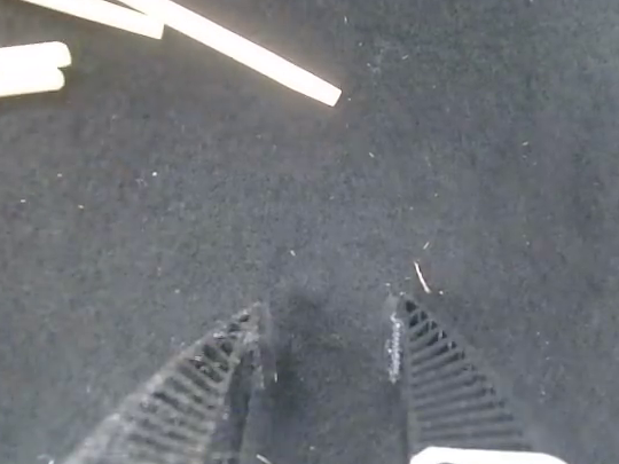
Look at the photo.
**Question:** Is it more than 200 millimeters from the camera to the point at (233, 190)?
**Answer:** no

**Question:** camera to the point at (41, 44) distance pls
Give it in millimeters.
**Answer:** It's about 130 millimeters away.

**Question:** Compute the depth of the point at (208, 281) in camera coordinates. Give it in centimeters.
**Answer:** That's 13.3 centimeters.

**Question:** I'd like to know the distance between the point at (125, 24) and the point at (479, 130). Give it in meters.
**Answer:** Approximately 0.100 meters.

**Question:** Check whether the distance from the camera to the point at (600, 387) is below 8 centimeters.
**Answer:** no

